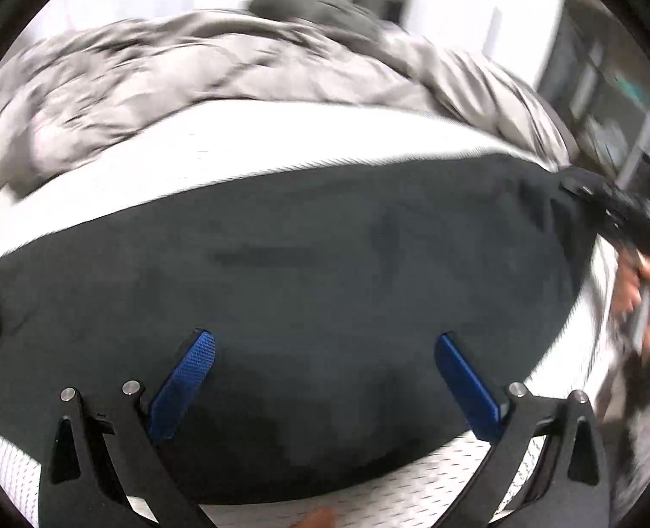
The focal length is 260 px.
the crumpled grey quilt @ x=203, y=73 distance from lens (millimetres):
461
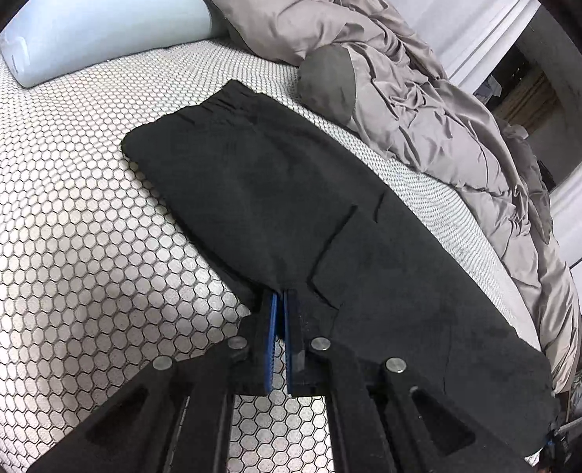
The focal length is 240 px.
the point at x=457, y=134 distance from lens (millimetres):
515
